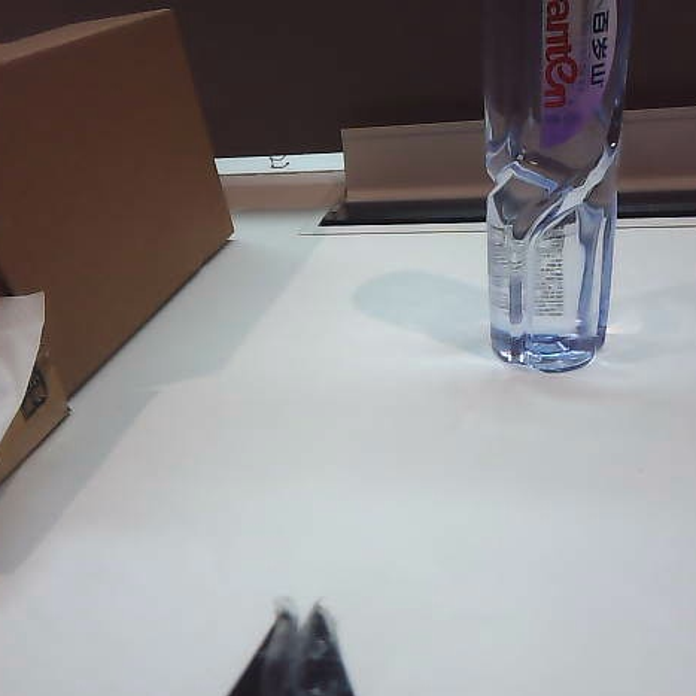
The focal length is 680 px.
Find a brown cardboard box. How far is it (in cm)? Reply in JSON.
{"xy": [51, 163], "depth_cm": 36.6}
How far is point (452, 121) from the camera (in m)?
0.614
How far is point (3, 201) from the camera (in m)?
0.338
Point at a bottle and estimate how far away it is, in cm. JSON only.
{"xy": [558, 52], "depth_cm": 27.3}
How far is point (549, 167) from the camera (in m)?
0.304
